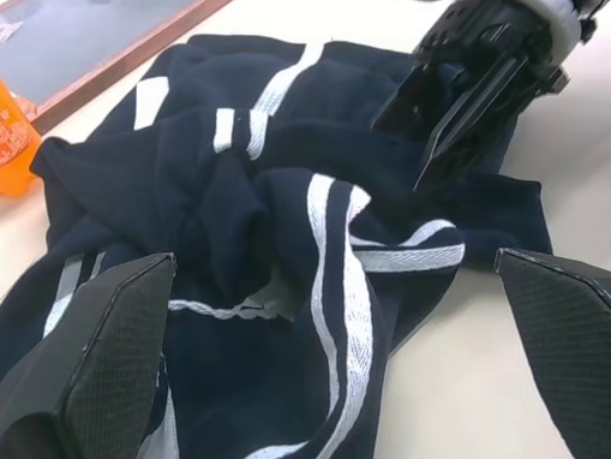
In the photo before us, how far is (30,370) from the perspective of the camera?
0.060 meters

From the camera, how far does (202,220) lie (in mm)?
248

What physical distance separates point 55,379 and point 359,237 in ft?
0.587

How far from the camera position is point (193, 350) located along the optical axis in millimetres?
221

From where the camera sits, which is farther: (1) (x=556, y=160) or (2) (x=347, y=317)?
(1) (x=556, y=160)

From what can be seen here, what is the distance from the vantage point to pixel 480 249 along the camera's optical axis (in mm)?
231

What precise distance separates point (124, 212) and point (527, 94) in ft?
0.729

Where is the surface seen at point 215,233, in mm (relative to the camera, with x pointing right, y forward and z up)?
(-47, 242, -2)

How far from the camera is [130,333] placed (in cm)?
7.6

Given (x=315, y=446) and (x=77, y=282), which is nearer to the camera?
(x=315, y=446)

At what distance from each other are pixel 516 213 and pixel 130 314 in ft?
0.704

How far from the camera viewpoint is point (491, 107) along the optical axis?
0.798 feet

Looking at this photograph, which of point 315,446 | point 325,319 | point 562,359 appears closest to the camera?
point 562,359

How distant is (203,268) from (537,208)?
17.3 cm

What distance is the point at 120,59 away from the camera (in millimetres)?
417

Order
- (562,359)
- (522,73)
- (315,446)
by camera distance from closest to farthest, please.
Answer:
1. (562,359)
2. (315,446)
3. (522,73)

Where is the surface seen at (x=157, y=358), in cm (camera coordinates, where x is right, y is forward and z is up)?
(-2.9, 9.1, -2.5)

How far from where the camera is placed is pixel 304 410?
7.71 inches

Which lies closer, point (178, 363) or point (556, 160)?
point (178, 363)

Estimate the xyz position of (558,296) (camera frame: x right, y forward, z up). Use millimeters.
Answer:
(44, 84, -12)

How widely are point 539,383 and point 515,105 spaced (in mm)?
194

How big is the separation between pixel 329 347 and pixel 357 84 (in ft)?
0.682

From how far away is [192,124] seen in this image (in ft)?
0.871
